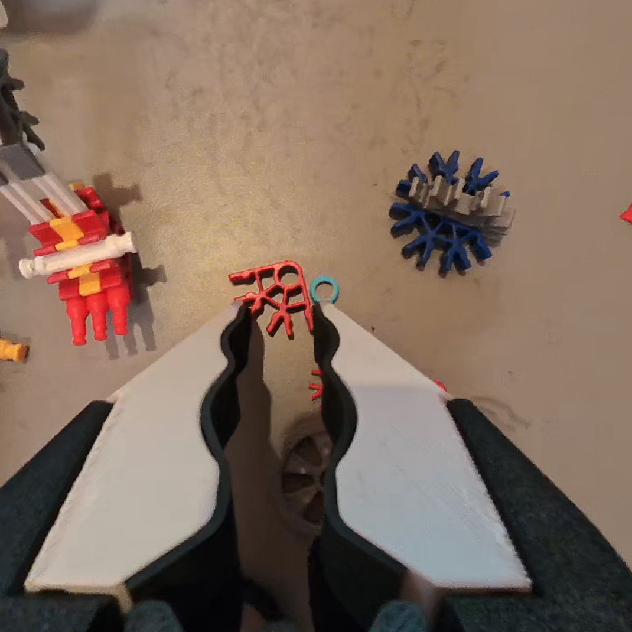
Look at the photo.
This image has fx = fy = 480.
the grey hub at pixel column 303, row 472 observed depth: 0.15 meters
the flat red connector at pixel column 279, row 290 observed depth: 0.16 meters
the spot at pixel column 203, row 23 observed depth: 0.17 meters
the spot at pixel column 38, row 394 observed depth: 0.15 meters
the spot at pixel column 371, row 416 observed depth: 0.09 meters
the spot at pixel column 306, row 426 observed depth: 0.15 meters
